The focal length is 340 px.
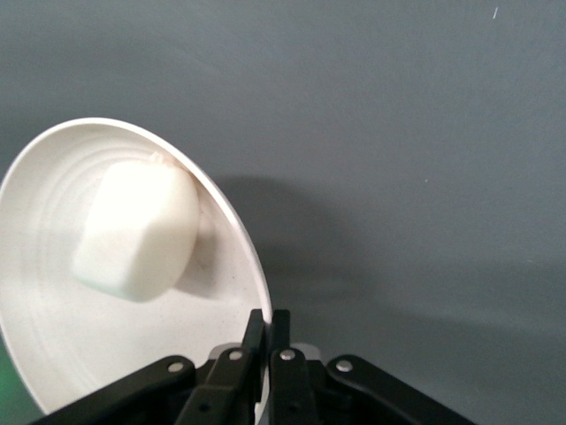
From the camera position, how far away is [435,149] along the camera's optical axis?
0.223m

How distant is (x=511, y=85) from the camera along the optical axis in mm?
206

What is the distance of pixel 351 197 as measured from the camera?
0.788ft

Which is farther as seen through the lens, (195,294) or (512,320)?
(512,320)

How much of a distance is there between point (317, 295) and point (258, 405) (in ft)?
0.409

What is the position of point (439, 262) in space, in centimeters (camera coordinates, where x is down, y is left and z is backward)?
(3.4, -10.7, -23.6)

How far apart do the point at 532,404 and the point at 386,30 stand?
0.276 m

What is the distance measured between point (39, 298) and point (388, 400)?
0.205 meters

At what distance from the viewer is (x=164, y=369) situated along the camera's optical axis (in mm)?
110

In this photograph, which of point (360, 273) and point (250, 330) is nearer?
point (250, 330)

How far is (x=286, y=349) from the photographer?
0.402 ft

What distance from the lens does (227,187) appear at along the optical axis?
259mm

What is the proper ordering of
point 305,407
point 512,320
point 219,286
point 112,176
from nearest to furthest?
1. point 305,407
2. point 112,176
3. point 219,286
4. point 512,320

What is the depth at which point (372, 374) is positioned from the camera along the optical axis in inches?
4.21

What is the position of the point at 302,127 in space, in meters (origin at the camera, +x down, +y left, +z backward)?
(-0.060, -0.012, -0.238)

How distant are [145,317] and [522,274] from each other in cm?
24.2

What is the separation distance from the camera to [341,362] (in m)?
0.112

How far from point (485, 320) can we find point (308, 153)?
0.170 m

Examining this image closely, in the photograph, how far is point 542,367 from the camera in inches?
9.23

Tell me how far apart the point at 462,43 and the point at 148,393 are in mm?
242

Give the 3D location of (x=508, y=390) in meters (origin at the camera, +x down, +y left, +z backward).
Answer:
(0.126, -0.160, -0.242)

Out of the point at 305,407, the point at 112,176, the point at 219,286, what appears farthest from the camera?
the point at 219,286
